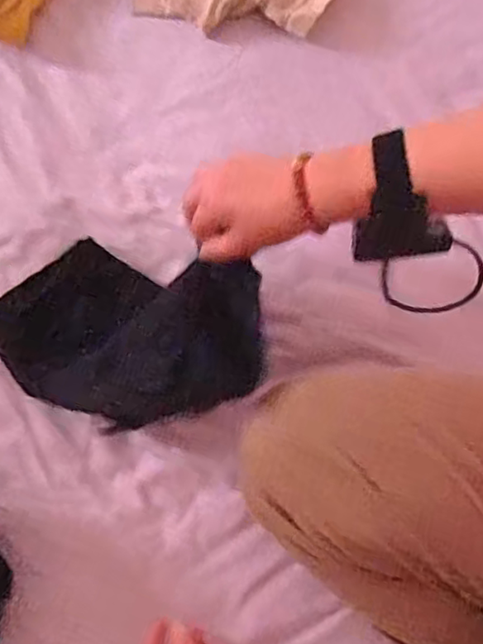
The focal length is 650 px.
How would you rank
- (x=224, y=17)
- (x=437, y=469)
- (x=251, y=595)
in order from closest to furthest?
(x=437, y=469) < (x=251, y=595) < (x=224, y=17)

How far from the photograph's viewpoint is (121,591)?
55.4cm

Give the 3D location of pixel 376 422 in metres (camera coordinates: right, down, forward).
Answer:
(0.096, 0.071, 0.466)

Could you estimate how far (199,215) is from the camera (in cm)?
50.5

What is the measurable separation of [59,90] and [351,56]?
30.9 centimetres

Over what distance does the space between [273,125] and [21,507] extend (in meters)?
0.44

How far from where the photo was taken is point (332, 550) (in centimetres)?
45.3

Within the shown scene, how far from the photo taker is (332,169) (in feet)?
1.43

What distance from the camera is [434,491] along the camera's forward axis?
0.45 meters

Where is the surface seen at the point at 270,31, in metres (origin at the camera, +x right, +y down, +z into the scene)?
(0.031, -0.303, 0.661)

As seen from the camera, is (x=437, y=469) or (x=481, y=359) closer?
(x=437, y=469)

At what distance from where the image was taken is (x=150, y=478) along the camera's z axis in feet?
1.86

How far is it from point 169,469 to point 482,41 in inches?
21.70

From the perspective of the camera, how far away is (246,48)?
0.66m

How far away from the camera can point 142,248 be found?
0.62 metres

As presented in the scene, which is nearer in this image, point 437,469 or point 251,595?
point 437,469

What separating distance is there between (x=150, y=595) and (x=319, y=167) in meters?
0.38

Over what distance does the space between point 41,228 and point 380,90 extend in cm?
37.8

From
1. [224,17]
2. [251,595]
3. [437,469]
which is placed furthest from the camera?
[224,17]

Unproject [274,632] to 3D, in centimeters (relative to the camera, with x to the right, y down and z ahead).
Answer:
(2.7, 25.8, 55.7)

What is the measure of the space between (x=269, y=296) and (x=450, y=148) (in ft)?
0.84

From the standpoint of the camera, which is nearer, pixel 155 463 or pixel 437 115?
pixel 155 463

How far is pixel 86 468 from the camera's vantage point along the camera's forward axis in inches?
22.50
